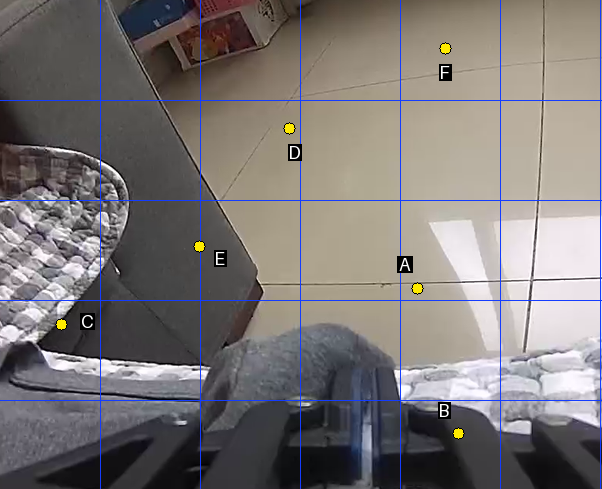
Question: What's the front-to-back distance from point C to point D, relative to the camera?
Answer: 765 millimeters

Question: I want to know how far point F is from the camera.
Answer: 1249 millimeters

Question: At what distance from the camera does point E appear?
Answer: 718 millimeters

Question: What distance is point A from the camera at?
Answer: 761 millimeters

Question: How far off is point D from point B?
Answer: 1191 millimeters

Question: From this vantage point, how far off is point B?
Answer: 84 millimeters

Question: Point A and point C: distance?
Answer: 469 millimeters

